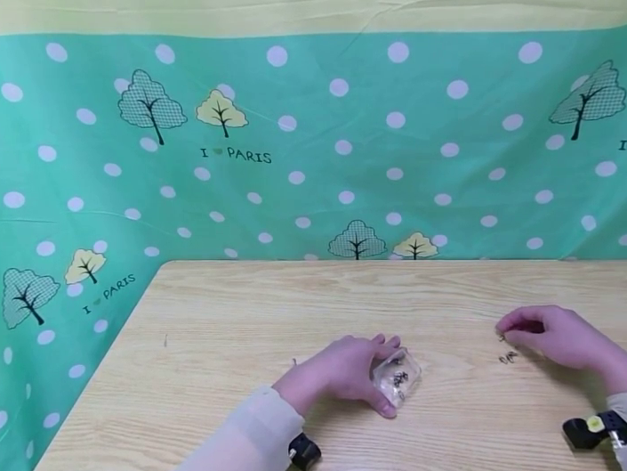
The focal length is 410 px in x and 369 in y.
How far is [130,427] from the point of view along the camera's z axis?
55.9cm

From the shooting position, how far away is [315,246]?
769 mm

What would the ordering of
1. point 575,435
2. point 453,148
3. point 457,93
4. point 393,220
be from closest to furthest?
point 575,435
point 457,93
point 453,148
point 393,220

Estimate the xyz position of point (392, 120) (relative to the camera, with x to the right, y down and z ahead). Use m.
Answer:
(0.114, -0.184, 0.586)

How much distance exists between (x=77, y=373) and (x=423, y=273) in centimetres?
64.2

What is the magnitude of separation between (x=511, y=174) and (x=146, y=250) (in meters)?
0.67

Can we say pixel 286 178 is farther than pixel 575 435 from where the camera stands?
Yes

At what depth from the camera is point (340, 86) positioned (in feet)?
1.83

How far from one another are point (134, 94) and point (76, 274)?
13.92 inches

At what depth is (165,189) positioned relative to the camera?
0.71 m

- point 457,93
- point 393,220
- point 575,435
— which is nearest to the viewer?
point 575,435

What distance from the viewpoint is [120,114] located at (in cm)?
61.5

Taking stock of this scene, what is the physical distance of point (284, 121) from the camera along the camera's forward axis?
1.920 ft

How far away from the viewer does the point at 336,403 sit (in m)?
0.55

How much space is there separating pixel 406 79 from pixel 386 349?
402mm

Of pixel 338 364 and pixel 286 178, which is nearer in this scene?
pixel 338 364

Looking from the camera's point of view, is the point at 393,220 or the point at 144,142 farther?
the point at 393,220

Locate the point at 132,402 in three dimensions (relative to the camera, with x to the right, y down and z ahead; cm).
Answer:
(-25.1, 25.4, 58.6)

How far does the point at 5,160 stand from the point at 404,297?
2.100 feet

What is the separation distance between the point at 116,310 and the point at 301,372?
478 millimetres

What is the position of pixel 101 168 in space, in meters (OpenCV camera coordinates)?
(-0.351, -0.123, 0.675)

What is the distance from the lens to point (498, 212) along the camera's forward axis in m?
0.69

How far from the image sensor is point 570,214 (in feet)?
2.22
